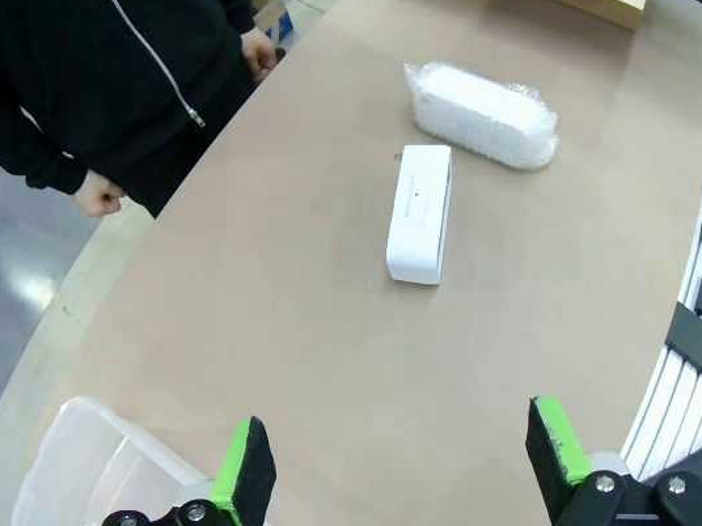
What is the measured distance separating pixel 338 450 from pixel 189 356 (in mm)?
195

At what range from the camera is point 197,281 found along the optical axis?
531 mm

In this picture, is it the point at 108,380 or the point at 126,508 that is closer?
the point at 126,508

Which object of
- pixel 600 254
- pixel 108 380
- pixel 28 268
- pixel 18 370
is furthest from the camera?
pixel 28 268

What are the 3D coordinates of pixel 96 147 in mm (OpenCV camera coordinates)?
(-376, -174, 618)

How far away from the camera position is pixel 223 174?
22.97 inches

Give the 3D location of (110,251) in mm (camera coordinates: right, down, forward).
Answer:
(-950, -52, 1713)

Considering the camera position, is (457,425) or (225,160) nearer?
(457,425)

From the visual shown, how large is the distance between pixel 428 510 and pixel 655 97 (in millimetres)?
590

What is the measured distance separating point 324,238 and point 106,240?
5.074 ft

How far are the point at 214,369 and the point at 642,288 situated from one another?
0.47 metres

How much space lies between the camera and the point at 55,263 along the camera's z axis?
1.76 m

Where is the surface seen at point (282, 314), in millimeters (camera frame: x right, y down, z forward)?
(-73, 55, 499)

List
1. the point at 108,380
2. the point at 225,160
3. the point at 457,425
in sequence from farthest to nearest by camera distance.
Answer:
the point at 225,160 → the point at 108,380 → the point at 457,425

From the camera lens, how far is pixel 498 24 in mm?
613

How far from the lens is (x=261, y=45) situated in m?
0.79

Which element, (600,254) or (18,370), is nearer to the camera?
(600,254)

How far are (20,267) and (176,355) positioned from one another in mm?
1853

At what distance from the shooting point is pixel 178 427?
0.47m

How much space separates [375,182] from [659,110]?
400 millimetres

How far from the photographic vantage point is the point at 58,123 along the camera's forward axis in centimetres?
57.3

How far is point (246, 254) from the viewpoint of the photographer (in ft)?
1.75

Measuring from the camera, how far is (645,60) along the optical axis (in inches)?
21.73
